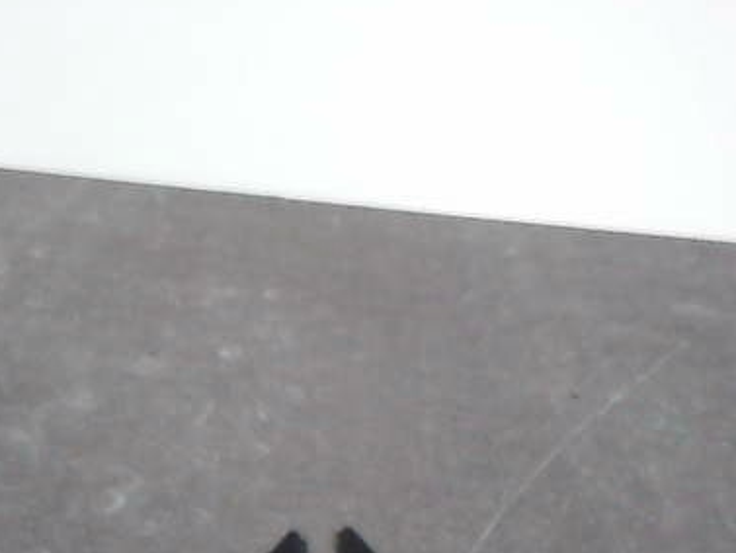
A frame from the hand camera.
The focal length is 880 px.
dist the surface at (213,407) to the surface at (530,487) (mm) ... 154
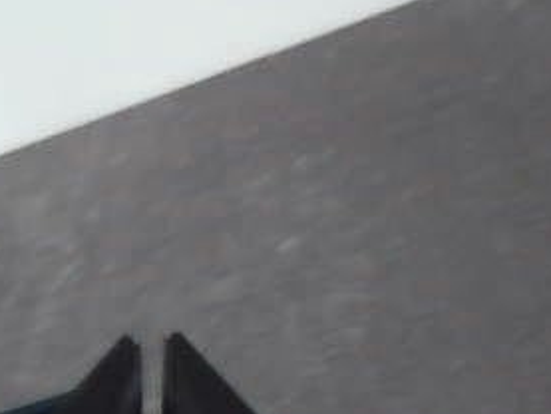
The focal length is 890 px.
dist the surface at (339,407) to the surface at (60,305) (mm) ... 214
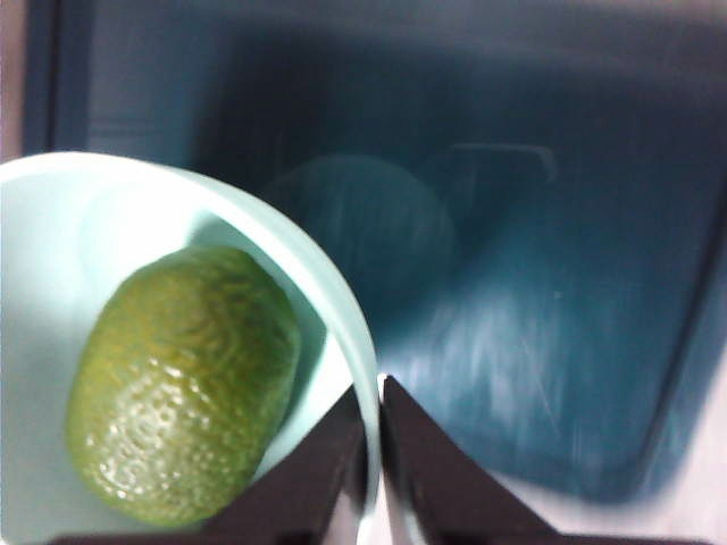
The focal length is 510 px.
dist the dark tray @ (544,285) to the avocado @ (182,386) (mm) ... 120
